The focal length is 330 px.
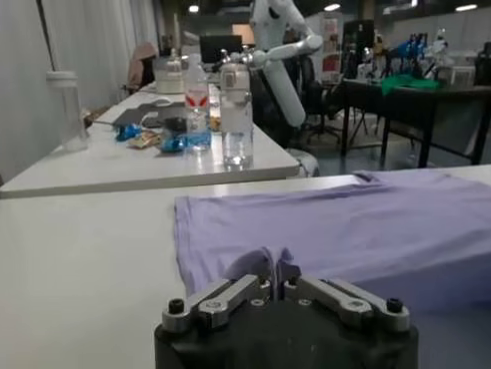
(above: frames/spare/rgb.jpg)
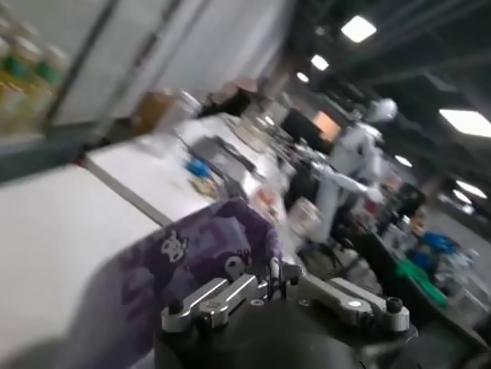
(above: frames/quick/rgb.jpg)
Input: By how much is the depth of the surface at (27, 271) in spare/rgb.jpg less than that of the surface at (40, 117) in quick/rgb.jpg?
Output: 32.6 centimeters
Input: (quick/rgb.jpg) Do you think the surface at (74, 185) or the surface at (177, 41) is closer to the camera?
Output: the surface at (74, 185)
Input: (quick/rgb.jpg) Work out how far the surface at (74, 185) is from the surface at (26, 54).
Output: 23.8 centimeters
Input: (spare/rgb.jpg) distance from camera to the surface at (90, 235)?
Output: 44.4 centimeters
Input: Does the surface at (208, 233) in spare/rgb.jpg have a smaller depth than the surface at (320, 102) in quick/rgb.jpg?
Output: yes
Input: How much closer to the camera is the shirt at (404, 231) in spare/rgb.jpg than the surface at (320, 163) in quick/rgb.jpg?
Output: 178.8 centimeters
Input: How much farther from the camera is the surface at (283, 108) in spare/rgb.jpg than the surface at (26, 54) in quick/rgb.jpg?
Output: 170.5 centimeters
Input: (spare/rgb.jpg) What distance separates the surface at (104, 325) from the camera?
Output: 29.5 centimeters
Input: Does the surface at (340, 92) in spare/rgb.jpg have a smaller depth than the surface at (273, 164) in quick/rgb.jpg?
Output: no
